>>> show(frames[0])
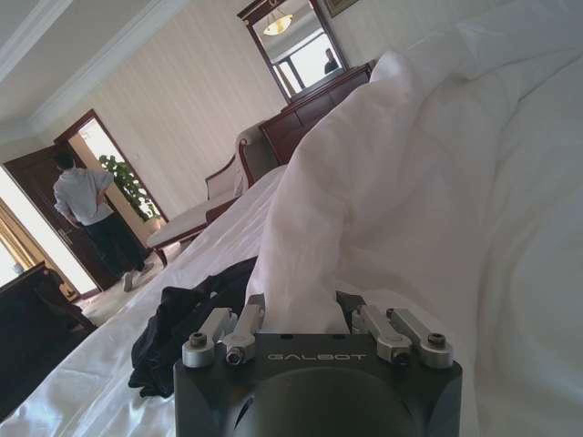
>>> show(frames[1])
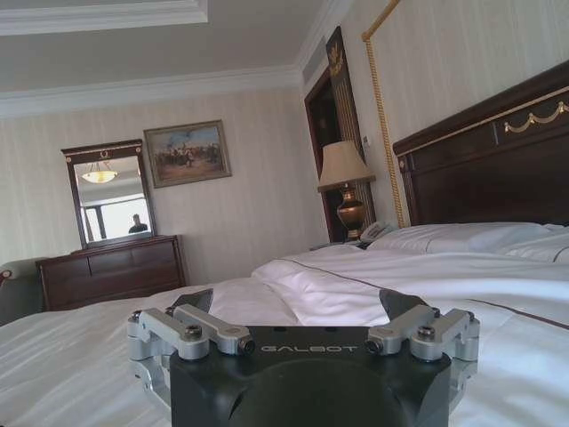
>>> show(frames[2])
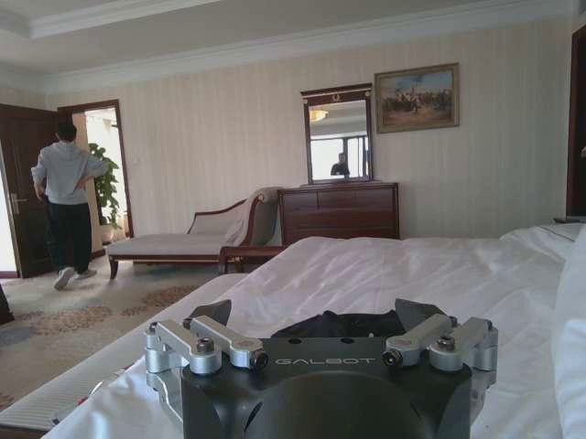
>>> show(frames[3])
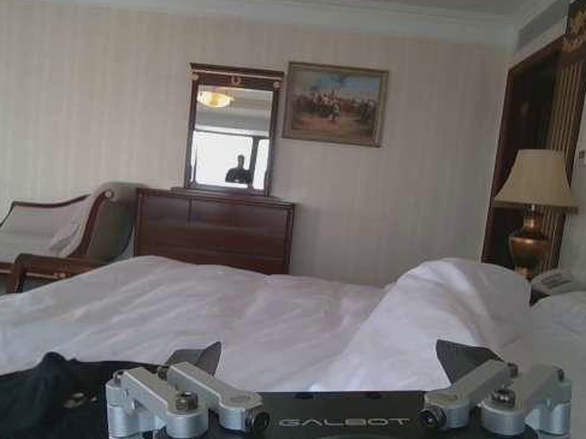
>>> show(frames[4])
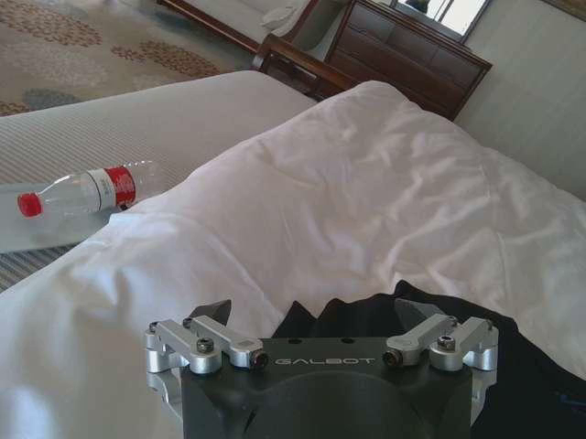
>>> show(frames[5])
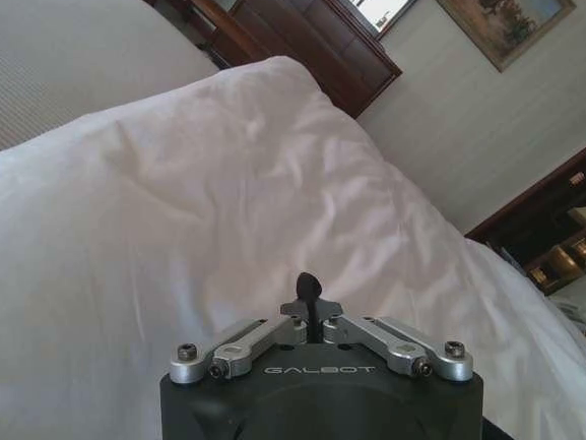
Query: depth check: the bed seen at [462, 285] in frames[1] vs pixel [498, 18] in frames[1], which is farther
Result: Pixel [498, 18] in frames[1] sits farther back.
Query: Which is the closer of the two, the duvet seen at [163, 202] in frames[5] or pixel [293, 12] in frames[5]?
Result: That's the duvet seen at [163, 202] in frames[5].
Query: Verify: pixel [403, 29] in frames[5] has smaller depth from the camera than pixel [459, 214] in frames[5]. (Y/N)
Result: Y.
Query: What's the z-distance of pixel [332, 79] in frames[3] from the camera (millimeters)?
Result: The camera is 3789 millimetres from pixel [332, 79] in frames[3].
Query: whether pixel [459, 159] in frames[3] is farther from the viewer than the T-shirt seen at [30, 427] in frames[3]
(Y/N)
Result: Y.
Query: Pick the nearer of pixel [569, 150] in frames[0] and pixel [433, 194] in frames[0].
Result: That would be pixel [433, 194] in frames[0].
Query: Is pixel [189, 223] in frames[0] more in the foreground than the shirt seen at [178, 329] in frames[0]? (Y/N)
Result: N.
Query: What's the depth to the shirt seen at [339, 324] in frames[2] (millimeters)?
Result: The shirt seen at [339, 324] in frames[2] sits about 677 millimetres away.
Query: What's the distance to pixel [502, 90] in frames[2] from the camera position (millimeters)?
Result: 3386 millimetres from the camera.
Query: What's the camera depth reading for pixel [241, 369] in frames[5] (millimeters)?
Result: Approximately 142 millimetres.
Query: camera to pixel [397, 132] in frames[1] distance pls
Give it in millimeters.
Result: It's about 2176 millimetres away.
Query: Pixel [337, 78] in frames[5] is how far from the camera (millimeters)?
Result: 2770 millimetres or so.
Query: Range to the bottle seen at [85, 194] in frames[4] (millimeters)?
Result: Approximately 523 millimetres.
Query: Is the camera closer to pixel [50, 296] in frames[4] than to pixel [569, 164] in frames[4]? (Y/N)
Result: Y.
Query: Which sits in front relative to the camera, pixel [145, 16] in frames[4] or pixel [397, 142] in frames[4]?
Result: The nearer one is pixel [397, 142] in frames[4].
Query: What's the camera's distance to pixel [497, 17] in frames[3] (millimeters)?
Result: 3707 millimetres, roughly.
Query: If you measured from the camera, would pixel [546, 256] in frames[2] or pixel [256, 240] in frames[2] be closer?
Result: Pixel [546, 256] in frames[2] is nearer the lens.
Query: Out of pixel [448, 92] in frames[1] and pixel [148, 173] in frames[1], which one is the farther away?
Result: The more distant is pixel [148, 173] in frames[1].
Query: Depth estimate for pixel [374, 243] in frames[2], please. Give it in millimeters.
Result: 1728 millimetres from the camera.
